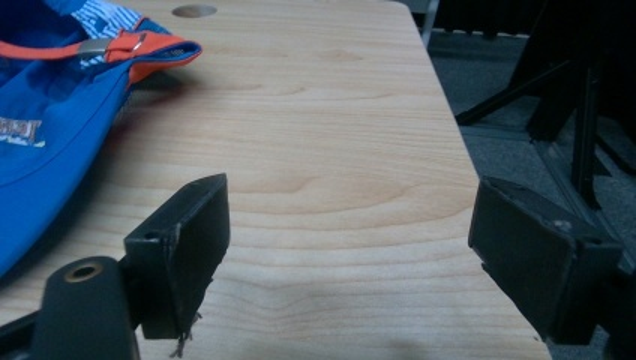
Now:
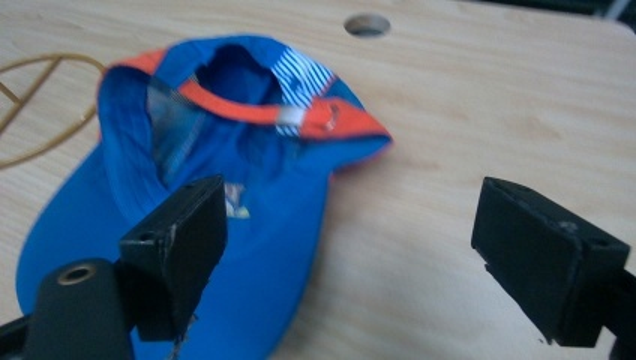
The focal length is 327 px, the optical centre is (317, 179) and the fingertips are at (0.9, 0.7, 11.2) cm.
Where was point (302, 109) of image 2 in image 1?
[107, 41]
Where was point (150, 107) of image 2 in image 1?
out of view
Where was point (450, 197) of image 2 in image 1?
[274, 103]
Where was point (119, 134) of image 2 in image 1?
out of view
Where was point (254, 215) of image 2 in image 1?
[48, 141]
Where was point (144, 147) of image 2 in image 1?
out of view
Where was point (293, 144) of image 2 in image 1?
[101, 75]
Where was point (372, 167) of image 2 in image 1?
[197, 94]
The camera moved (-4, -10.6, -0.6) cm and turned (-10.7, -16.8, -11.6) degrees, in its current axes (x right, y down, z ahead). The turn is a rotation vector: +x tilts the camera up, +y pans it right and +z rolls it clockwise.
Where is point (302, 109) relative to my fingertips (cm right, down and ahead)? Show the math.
Match in image 1: (107, 41)
Lens distortion: small
Corrected for the turn = (107, 41) rotated by (10.7, 16.8, 11.6) degrees = (245, -46)
Parallax in y = -46 - 109 = -155 px
Pixels from centre = -46 - 179 = -225 px
Depth = (focal length * move down - pixels from centre * move ahead) / parallax = (327 * (-10.6) - (-225) * (-0.6)) / (-155) = (-3466.2 - 135) / (-155) = -3601.2 / (-155) = 23.2 cm
Right of the camera = (x - centre x) * depth / focal length = (302 - 317) * 23.2 / 327 = -1.1 cm
Down from the camera = (y - centre y) * depth / focal length = (109 - 179) * 23.2 / 327 = -5.0 cm
Offset = (right, down, depth) - fingertips = (-1.1, -5.0, 23.2) - (0.9, 0.7, 11.2) = (-2.0, -5.7, 12.0) cm
Between the fingers? no
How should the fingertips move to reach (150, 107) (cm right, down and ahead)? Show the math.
Match in image 1: out of view, so can't triangulate
Estimated depth ≈ 24.3 cm
Right of the camera = (x - centre x) * depth / focal length = (150 - 317) * 24.3 / 327 = -12.4 cm
Down from the camera = (y - centre y) * depth / focal length = (107 - 179) * 24.3 / 327 = -5.4 cm
Offset = (right, down, depth) - fingertips = (-12.4, -5.4, 24.3) - (0.9, 0.7, 11.2) = (-13.3, -6.1, 13.1) cm
Between the fingers? no
